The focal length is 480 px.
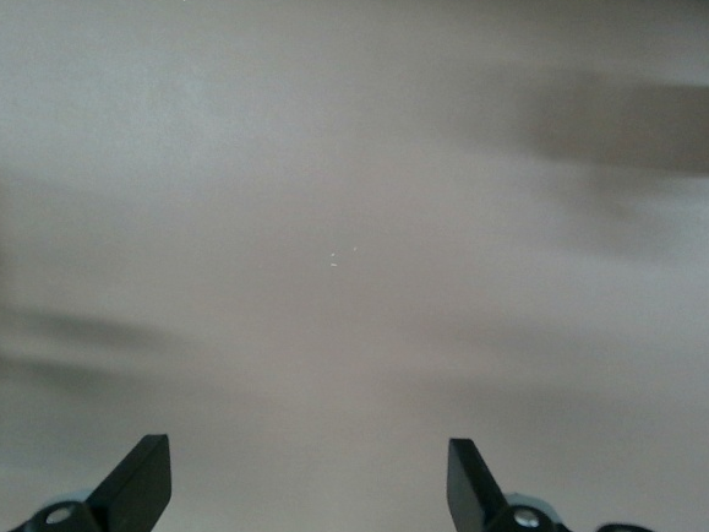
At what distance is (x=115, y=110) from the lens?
0.552 metres

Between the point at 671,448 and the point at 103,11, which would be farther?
the point at 671,448

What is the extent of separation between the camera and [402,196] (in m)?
0.560

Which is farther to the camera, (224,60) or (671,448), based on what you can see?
(671,448)

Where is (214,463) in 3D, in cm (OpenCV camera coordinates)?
(-18.4, 26.1, 61.2)

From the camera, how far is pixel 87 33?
0.540 meters

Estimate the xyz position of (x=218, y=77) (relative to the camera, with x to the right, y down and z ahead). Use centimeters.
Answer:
(-15.7, -21.6, 54.5)

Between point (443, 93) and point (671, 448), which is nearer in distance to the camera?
point (443, 93)

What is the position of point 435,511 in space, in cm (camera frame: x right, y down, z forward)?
(10.6, 32.4, 61.5)

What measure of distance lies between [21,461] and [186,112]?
1.689ft

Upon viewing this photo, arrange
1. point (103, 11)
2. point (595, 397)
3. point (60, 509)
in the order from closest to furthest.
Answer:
point (60, 509)
point (103, 11)
point (595, 397)

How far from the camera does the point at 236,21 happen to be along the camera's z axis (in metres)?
0.536

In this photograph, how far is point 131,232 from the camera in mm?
571

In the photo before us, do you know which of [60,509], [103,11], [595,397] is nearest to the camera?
[60,509]

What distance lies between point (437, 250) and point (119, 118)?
40.7 centimetres

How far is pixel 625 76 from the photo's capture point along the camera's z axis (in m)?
0.536

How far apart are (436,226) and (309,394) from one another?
10.30 inches

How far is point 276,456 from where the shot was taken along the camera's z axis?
60.9 cm

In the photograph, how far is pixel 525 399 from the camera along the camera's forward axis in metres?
0.591

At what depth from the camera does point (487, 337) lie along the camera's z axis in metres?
0.581

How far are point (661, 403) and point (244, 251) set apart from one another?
0.550 m

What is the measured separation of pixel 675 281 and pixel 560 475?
279 millimetres

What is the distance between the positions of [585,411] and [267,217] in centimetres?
46.2
